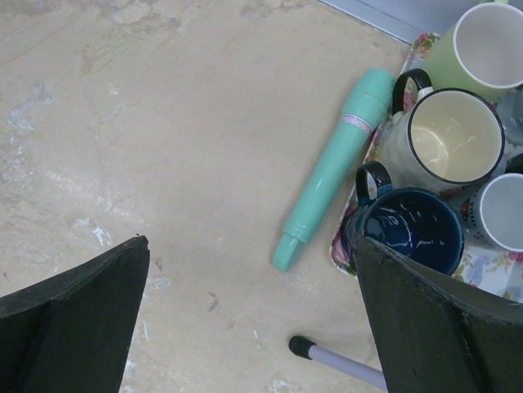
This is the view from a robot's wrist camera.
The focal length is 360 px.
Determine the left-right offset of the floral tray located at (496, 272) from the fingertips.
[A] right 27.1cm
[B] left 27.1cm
A
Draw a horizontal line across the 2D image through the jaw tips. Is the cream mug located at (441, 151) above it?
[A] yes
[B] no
A
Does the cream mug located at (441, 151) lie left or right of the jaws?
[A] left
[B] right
B
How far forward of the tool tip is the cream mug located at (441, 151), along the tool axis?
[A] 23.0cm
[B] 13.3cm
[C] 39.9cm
A
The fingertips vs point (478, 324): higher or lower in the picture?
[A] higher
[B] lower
A
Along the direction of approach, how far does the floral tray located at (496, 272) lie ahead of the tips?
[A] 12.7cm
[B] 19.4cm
A
